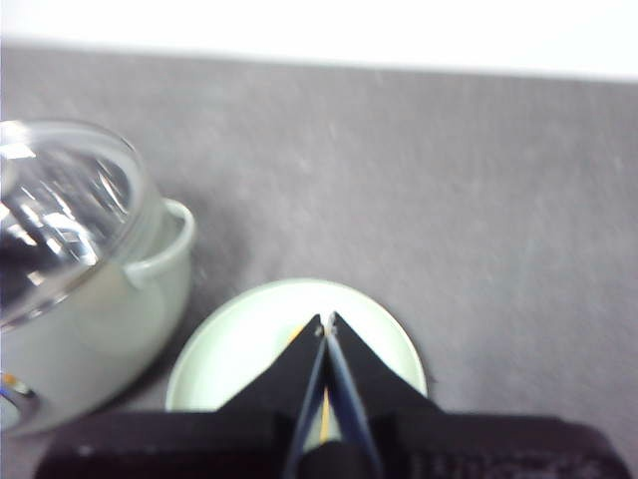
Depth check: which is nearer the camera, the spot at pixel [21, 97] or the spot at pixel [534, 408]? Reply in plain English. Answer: Depth-wise, of the spot at pixel [21, 97] and the spot at pixel [534, 408], the nearer is the spot at pixel [534, 408].
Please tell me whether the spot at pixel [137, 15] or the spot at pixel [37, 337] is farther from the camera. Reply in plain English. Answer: In this photo, of the spot at pixel [137, 15] and the spot at pixel [37, 337], the more distant one is the spot at pixel [137, 15].
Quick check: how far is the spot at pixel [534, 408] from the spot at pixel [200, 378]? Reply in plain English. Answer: The 3D distance between the spot at pixel [534, 408] and the spot at pixel [200, 378] comes to 27 centimetres.
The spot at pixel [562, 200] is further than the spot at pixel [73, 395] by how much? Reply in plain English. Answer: The depth of the spot at pixel [562, 200] exceeds that of the spot at pixel [73, 395] by 18 centimetres.
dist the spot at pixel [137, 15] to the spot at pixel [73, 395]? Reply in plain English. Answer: The straight-line distance between the spot at pixel [137, 15] and the spot at pixel [73, 395] is 71 centimetres.
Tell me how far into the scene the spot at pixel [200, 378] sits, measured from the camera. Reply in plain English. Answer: The distance between the lens and the spot at pixel [200, 378] is 38 centimetres.
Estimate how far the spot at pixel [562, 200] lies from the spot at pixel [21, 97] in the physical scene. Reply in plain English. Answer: The real-world distance between the spot at pixel [21, 97] and the spot at pixel [562, 200] is approximately 84 centimetres.
